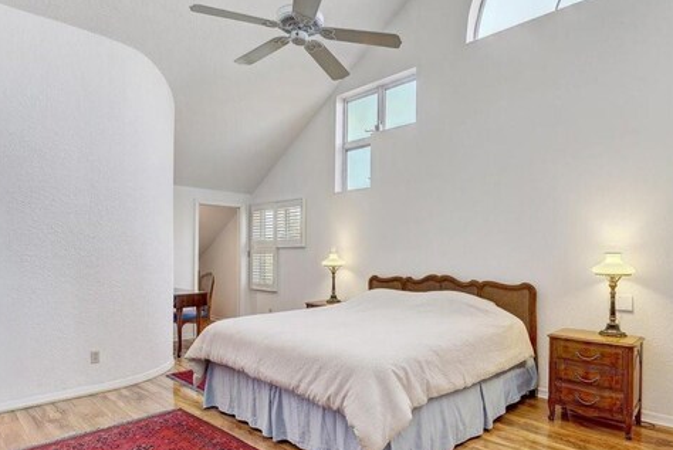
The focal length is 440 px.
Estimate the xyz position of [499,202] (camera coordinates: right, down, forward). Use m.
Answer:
(1.58, -0.22, 4.22)

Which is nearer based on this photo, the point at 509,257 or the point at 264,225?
the point at 509,257

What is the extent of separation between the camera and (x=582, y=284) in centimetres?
360

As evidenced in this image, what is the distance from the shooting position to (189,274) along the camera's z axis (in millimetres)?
6999

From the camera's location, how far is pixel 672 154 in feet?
10.5

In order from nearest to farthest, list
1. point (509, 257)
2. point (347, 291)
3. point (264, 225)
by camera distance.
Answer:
point (509, 257), point (347, 291), point (264, 225)

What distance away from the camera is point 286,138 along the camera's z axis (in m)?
6.74

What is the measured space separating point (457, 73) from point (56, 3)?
144 inches

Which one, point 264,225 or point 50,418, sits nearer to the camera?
point 50,418

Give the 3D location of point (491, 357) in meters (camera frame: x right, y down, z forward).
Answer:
(1.18, 1.00, 3.22)

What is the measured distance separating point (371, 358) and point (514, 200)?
2.40 metres

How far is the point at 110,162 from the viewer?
14.5ft

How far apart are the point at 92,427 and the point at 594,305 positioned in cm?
403

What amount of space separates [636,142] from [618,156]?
0.53 ft

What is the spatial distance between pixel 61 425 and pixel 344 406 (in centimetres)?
237

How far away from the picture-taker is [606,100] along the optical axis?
11.7 feet

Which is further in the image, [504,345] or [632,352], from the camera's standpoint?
[504,345]

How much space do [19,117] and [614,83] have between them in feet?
15.9

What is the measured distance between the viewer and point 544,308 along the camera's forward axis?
151 inches

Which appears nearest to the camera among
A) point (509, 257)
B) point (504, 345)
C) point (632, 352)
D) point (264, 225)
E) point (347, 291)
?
point (632, 352)

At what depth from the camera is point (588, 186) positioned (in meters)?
3.62

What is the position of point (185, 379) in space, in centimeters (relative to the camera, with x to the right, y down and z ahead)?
(-151, 157, 453)

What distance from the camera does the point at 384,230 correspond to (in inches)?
209
